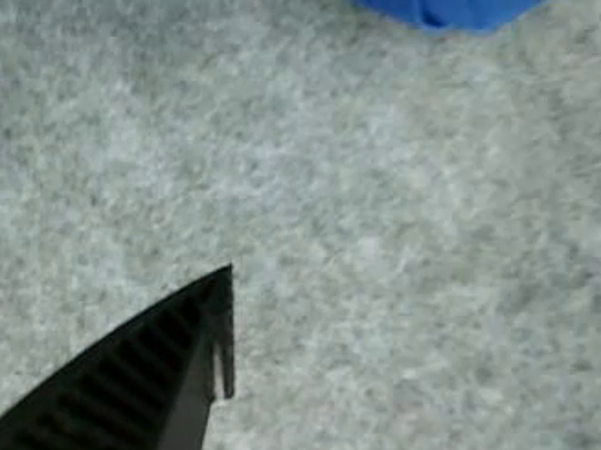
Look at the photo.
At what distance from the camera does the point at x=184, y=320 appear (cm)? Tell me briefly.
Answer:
Maybe 12.0 centimetres.
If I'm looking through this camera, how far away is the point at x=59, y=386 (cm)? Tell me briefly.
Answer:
10.0 centimetres from the camera.
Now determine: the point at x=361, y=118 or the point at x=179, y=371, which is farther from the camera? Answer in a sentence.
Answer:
The more distant is the point at x=361, y=118.
